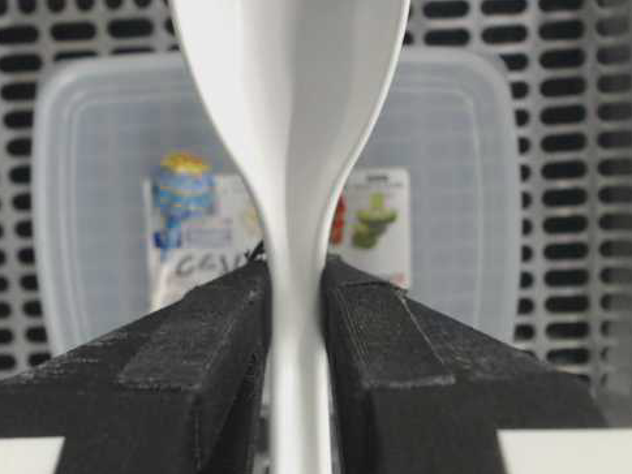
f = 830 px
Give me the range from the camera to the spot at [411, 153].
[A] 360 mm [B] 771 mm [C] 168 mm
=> A
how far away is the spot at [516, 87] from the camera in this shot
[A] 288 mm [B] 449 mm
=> B
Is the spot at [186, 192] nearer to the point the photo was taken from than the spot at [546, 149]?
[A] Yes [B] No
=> A
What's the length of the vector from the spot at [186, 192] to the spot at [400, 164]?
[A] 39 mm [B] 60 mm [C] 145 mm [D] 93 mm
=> D
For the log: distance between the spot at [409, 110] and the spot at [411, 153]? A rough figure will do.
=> 19 mm.
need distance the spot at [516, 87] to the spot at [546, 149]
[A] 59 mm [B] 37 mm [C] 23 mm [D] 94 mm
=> B
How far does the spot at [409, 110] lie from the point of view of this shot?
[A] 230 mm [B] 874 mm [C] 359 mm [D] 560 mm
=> C
